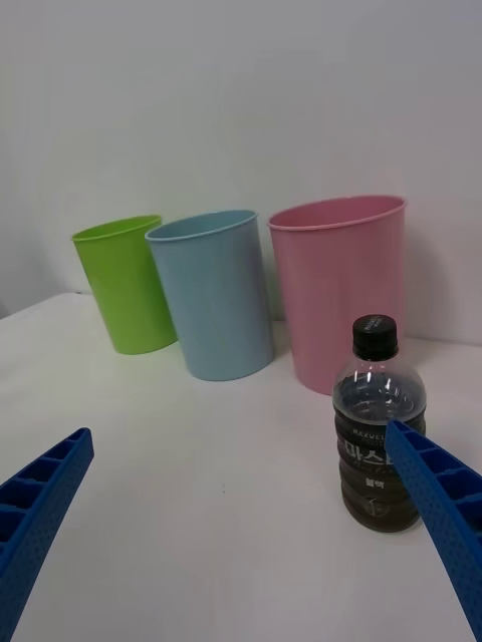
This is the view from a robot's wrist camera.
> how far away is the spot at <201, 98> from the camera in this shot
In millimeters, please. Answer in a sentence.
The spot at <201, 98> appears at a camera distance of 619 millimeters.
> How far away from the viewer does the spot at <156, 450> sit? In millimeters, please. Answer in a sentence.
Seen from the camera, the spot at <156, 450> lies at a depth of 476 millimeters.
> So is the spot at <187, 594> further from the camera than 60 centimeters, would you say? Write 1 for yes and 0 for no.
0
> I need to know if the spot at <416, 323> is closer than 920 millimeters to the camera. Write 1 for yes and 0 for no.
1
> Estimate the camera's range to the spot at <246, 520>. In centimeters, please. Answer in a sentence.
In camera coordinates, the spot at <246, 520> has a depth of 36.5 centimeters.
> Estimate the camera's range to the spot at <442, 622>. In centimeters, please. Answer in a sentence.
Relative to the camera, the spot at <442, 622> sits at a depth of 26.5 centimeters.
